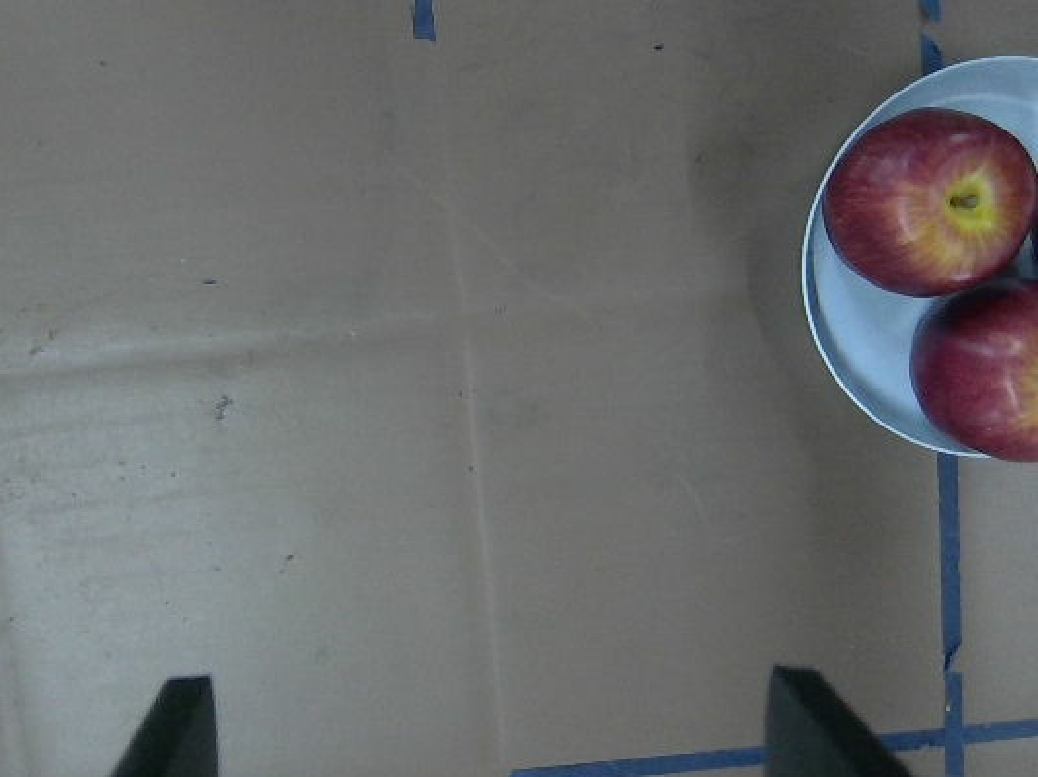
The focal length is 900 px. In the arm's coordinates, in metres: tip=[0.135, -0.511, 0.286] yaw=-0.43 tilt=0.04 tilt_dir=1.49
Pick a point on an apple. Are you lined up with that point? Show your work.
Apple: pixel (931, 197)
Where the gripper would land: (454, 456)
Offset right in the image ≈ 0.191 m
Offset up in the image ≈ 0.112 m
Image right, in the arm's axes = (cos(yaw), sin(yaw)) = (cos(-0.43), sin(-0.43)) = (0.909, -0.417)
Image up, in the arm's axes = (-sin(yaw), cos(yaw)) = (0.417, 0.909)
Move = offset right × image right + offset up × image up = 0.191 × (0.909, -0.417) + 0.112 × (0.417, 0.909) = (0.220, 0.022) m
Goal = tip + move = (0.135, -0.511) + (0.220, 0.022) = (0.355, -0.489) m
Length of the move = √(0.220² + 0.022²) = 0.221 m
Lined up (within 0.02 m)? 0.221 ≥ 0.02, so no
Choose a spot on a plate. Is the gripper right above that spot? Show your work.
Plate: pixel (863, 324)
Where the gripper would land: (454, 456)
Offset right in the image ≈ 0.194 m
Offset up in the image ≈ 0.060 m
Image right, in the arm's axes = (cos(yaw), sin(yaw)) = (cos(-0.43), sin(-0.43)) = (0.909, -0.417)
Image up, in the arm's axes = (-sin(yaw), cos(yaw)) = (0.417, 0.909)
Move = offset right × image right + offset up × image up = 0.194 × (0.909, -0.417) + 0.060 × (0.417, 0.909) = (0.201, -0.026) m
Goal = tip + move = (0.135, -0.511) + (0.201, -0.026) = (0.336, -0.537) m
Length of the move = √(0.201² + (-0.026)²) = 0.203 m
Lined up (within 0.02 m)? 0.203 ≥ 0.02, so no
